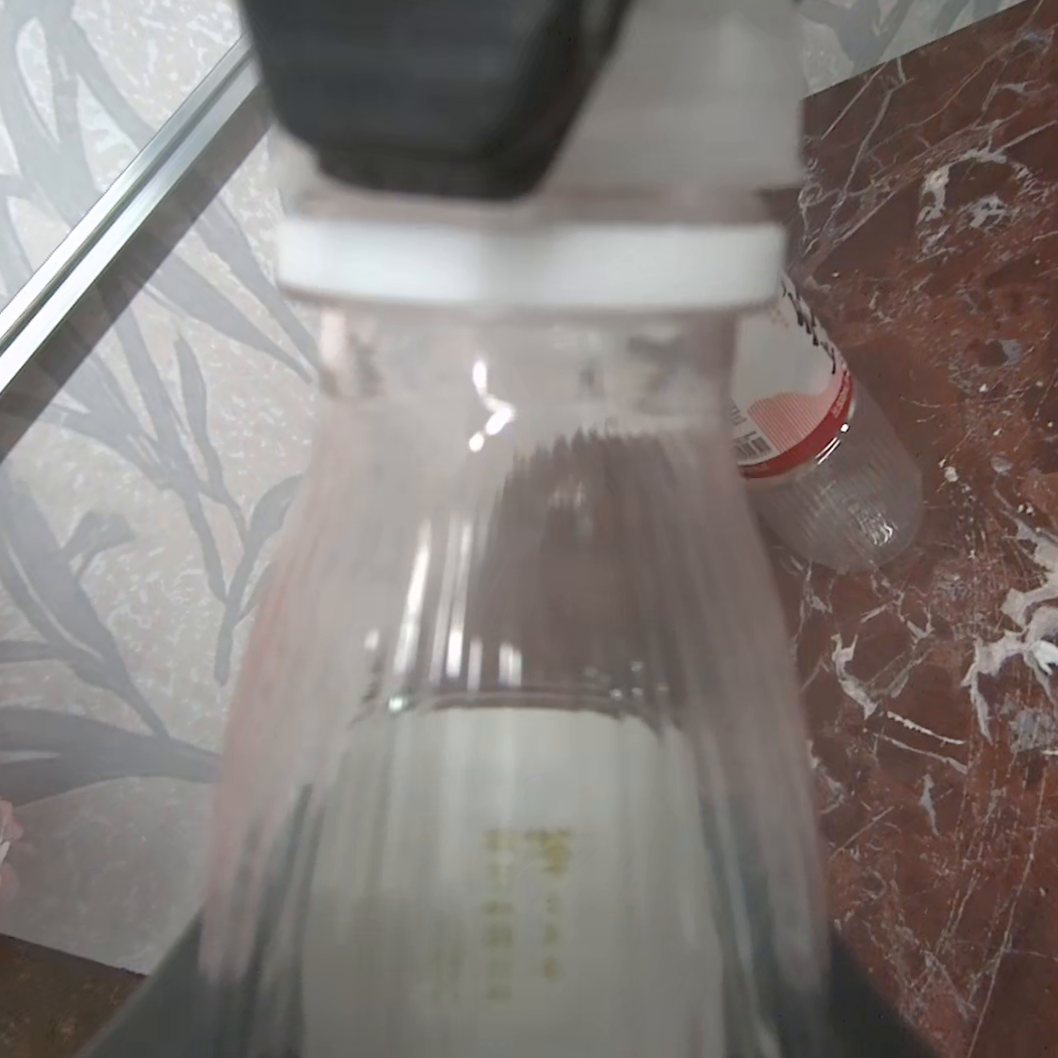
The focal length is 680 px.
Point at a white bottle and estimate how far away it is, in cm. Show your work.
Location: (830, 472)
Opposite edges: (748, 485), (871, 398)
Size in the image = √((871 − 748)² + (485 − 398)²) = 151 px
Real size ≈ 6.7 cm
Depth = focal length × real size / size in the image = 680 × 6.7 / 151 = 30.2 cm
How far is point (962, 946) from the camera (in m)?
0.25
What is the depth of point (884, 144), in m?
0.55
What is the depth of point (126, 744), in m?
0.53
